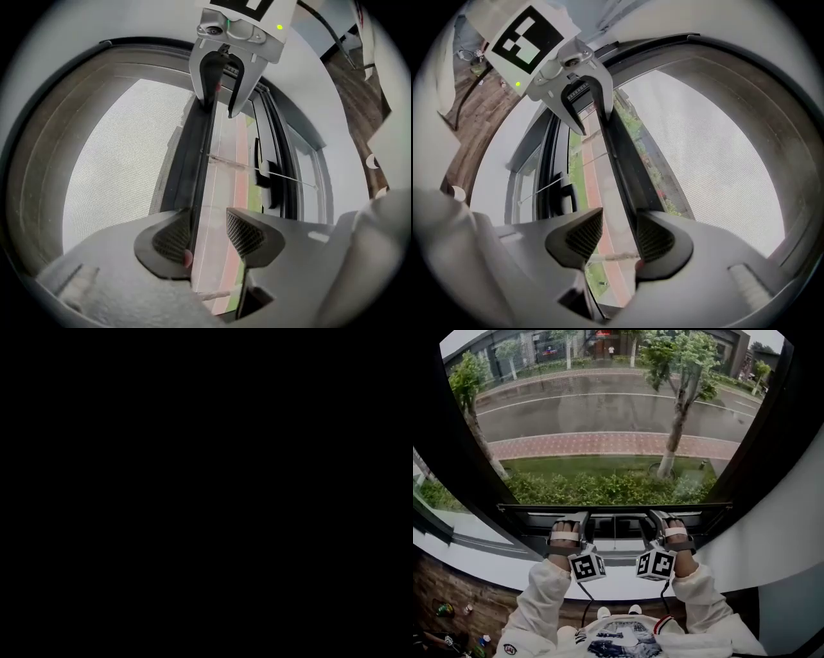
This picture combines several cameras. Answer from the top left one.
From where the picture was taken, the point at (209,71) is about 4.5 inches away.
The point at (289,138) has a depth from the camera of 8.6 inches.
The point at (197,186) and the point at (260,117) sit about 12.7 inches from each other.
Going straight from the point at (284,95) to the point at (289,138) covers 12.6 inches.
